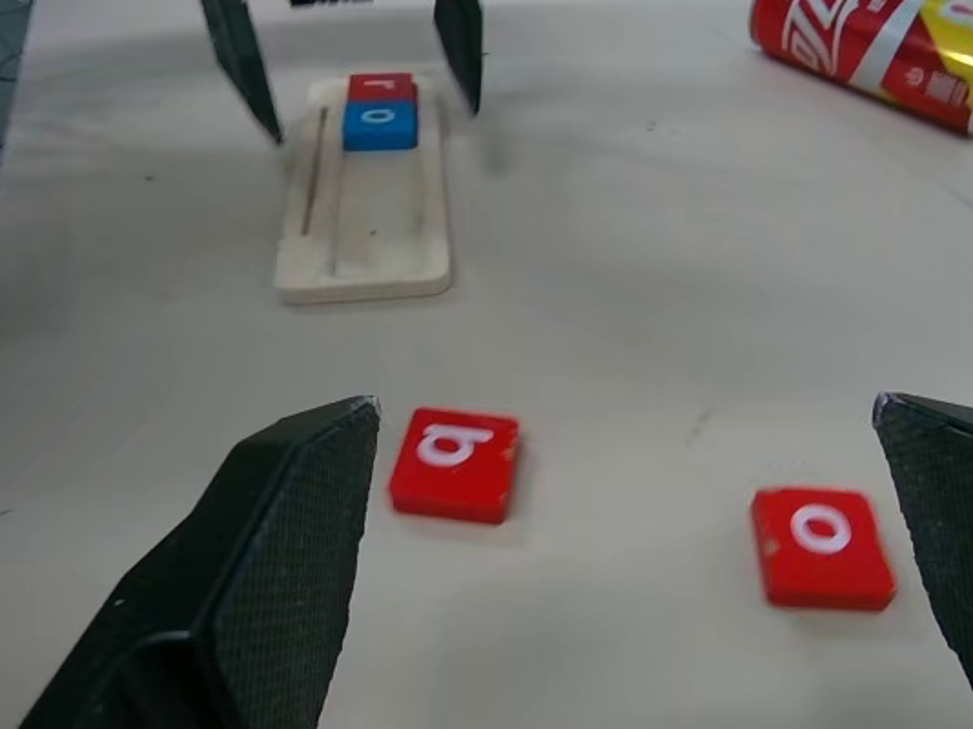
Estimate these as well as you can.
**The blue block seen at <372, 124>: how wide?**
About 3.1 centimetres, judging by the image.

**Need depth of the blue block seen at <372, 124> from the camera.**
Depth: 30.6 centimetres.

